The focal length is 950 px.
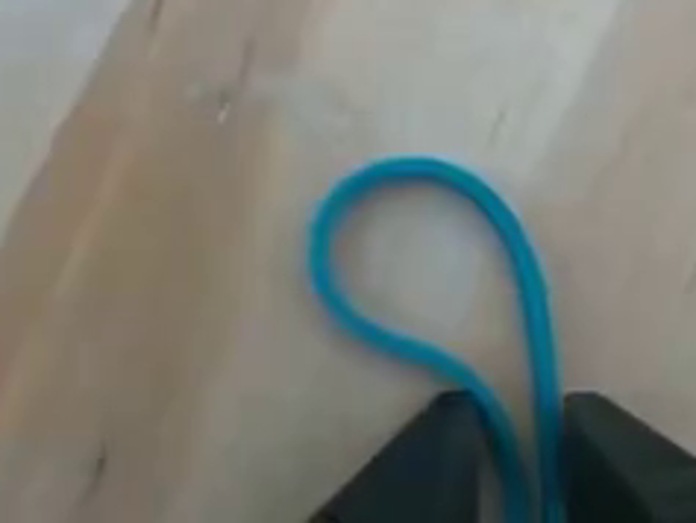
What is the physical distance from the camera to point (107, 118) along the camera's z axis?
10.5cm

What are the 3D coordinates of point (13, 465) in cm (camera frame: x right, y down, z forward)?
(-3.6, 2.2, 10.7)

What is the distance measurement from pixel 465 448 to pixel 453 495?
0.011 metres

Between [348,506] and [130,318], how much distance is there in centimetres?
4.1

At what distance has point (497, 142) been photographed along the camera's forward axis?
0.345 ft

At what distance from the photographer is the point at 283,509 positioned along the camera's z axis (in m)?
0.108

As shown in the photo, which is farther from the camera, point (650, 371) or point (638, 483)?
point (650, 371)

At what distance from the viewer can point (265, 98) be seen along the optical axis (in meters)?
0.105

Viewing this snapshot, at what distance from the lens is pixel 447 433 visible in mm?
92

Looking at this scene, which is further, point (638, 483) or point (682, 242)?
point (682, 242)

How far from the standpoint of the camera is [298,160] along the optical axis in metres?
0.105

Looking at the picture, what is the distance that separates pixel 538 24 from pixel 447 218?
24mm

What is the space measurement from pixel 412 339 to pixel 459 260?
10 mm

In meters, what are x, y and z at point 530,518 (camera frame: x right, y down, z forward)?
(0.020, 0.029, 0.104)

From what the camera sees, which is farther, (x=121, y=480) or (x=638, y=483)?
(x=121, y=480)

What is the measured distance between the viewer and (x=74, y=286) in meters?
0.106

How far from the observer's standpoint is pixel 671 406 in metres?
0.107
